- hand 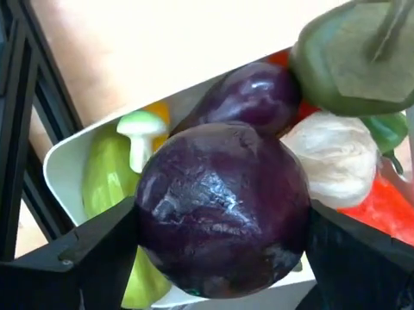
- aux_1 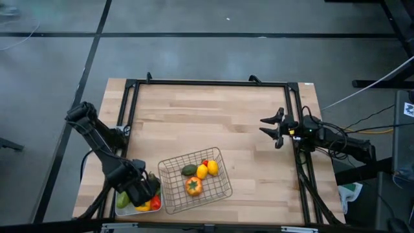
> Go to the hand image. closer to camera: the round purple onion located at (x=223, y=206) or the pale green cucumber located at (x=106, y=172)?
The round purple onion
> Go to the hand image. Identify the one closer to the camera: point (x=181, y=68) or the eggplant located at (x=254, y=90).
The eggplant located at (x=254, y=90)
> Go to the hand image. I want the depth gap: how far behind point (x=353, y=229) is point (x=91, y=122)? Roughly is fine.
Roughly 152 mm
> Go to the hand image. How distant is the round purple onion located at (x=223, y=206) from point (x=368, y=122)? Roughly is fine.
Roughly 108 mm
